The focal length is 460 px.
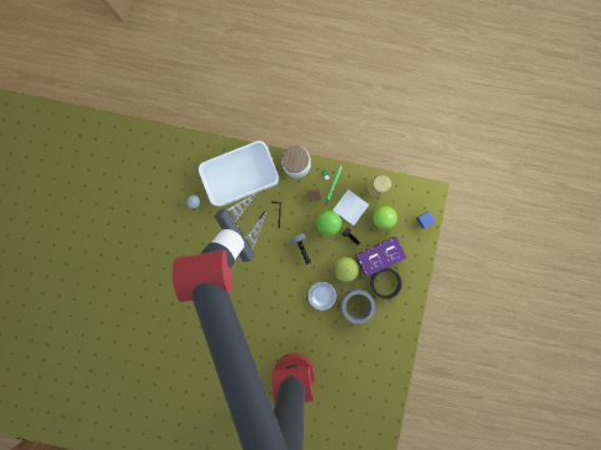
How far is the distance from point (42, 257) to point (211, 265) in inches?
31.41

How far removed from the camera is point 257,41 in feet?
7.091

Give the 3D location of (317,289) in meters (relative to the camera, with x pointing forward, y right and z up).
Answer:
(1.423, 0.054, -0.197)

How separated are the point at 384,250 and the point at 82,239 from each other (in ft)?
3.051

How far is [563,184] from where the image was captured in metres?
2.105

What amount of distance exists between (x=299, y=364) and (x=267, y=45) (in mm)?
1487

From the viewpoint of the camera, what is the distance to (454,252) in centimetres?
211.2

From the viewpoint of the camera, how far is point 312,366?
55.13 inches

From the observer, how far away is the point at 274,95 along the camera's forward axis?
215.3cm

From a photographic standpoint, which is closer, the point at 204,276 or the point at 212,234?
the point at 204,276

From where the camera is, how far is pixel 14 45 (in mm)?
2194

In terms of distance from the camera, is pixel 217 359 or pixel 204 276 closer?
pixel 217 359

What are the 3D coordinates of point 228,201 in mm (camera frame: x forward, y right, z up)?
(1400, -215, 71)

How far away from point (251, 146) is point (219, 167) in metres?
0.123

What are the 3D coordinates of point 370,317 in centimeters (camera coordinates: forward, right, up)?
(137.3, 20.9, -27.4)

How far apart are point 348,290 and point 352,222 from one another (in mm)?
209

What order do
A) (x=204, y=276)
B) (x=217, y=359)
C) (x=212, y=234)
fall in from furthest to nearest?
(x=212, y=234) > (x=204, y=276) > (x=217, y=359)

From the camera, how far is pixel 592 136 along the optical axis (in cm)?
210.6

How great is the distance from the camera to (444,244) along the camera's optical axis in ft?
6.936

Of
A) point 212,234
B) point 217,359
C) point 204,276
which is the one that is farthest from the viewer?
point 212,234

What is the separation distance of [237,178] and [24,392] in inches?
36.40

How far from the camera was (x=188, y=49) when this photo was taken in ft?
7.118
